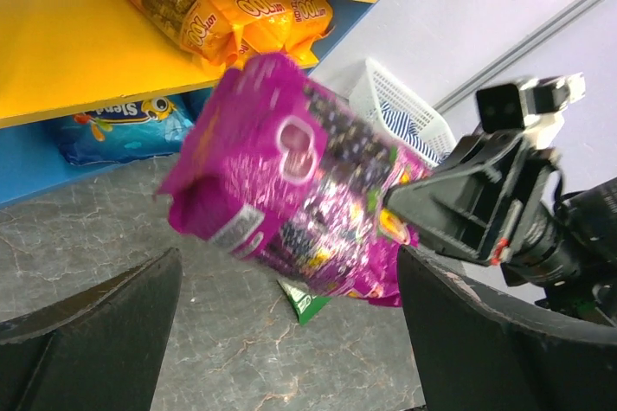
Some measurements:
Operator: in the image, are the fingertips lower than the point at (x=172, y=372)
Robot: No.
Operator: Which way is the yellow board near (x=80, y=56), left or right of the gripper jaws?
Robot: Confirmed: left.
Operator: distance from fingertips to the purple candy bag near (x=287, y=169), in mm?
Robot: Approximately 66 millimeters.
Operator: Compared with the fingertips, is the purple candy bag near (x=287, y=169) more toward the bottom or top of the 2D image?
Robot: The purple candy bag near (x=287, y=169) is closer to the top edge than the fingertips.
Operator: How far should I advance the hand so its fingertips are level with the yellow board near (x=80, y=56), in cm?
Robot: Looks like 21.7 centimeters.
